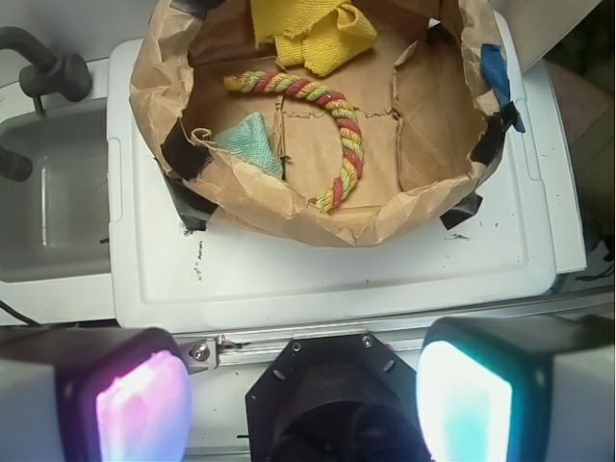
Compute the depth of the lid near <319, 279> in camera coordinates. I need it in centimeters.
28.6 centimetres
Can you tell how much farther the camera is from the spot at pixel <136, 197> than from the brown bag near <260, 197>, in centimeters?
13.3 centimetres
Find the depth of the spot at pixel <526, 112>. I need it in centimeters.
29.3 centimetres
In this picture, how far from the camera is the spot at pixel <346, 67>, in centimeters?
29.9 centimetres
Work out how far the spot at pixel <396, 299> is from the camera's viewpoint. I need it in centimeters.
28.1 centimetres
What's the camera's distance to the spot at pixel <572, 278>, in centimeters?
28.0 centimetres
